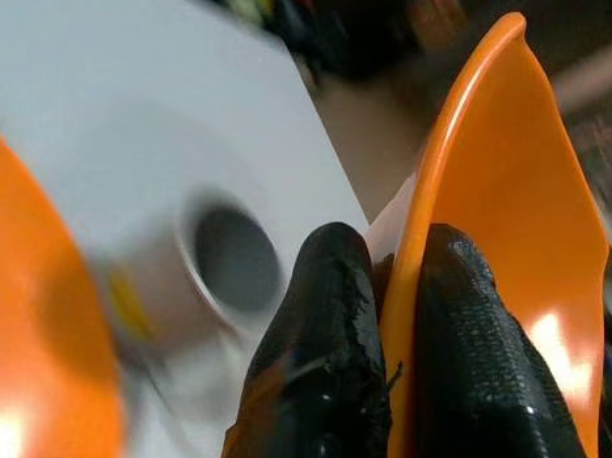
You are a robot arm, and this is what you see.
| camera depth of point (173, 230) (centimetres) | 23.4 |
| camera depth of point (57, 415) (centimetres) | 22.9 |
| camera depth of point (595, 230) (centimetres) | 17.7 |
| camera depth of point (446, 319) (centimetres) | 6.5 |
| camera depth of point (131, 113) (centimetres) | 38.2 |
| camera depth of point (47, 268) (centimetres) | 25.5 |
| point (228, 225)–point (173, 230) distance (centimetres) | 5.4 |
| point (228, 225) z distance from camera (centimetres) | 28.5 |
